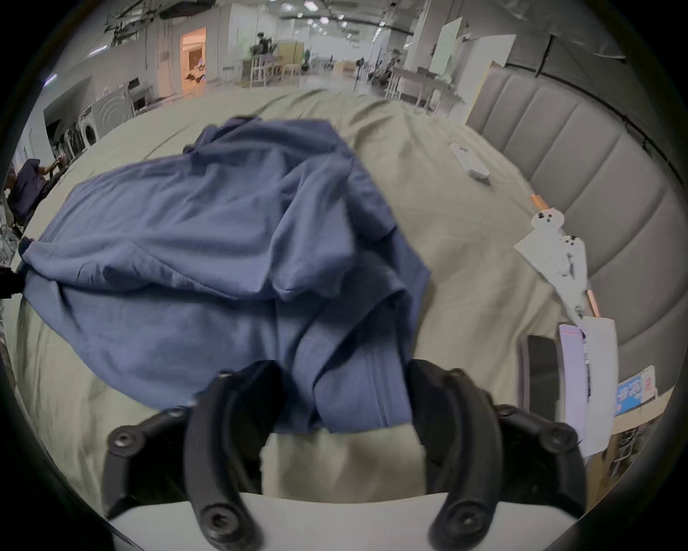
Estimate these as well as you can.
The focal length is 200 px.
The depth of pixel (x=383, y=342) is 0.11 m.
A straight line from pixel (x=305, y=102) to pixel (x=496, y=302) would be 0.48 m long.
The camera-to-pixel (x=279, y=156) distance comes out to 0.18 m.
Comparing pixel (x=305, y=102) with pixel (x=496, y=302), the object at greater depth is pixel (x=305, y=102).
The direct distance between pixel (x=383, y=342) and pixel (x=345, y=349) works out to 0.02 m.
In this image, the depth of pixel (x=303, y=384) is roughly 0.10 m.
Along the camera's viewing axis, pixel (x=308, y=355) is 0.11 m out.
